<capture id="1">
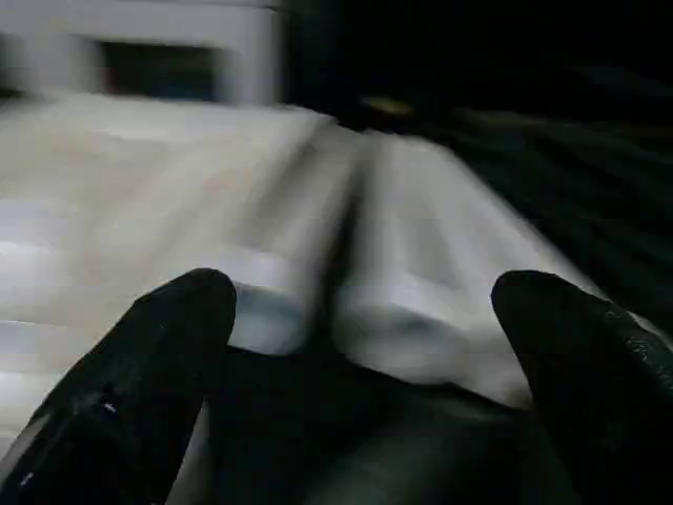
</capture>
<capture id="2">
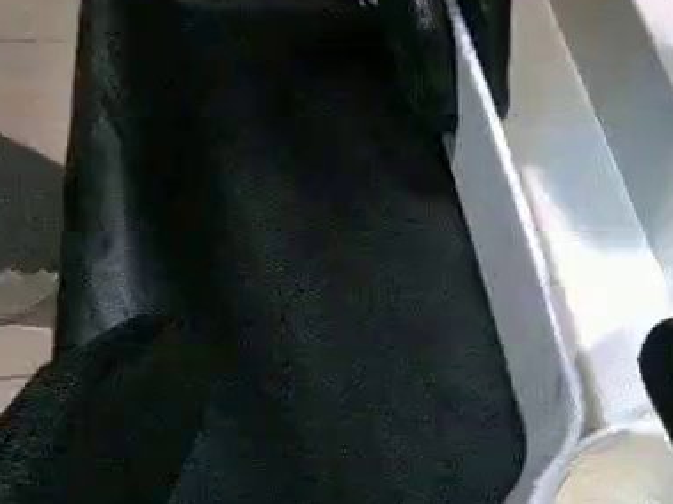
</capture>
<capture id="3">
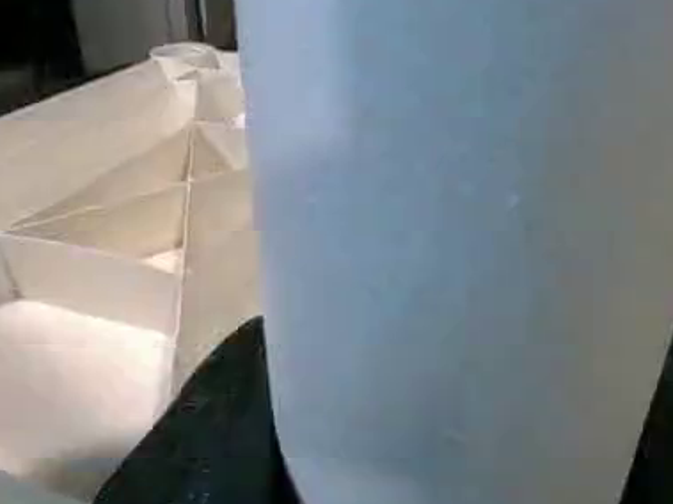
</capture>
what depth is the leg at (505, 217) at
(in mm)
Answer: 49 millimetres
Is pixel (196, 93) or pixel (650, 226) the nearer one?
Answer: pixel (650, 226)
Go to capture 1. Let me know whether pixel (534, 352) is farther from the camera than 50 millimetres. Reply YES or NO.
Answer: YES
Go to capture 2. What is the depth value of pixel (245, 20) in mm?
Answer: 245 millimetres
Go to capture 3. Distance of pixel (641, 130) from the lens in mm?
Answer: 48 millimetres
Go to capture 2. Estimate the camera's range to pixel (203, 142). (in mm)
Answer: 219 millimetres
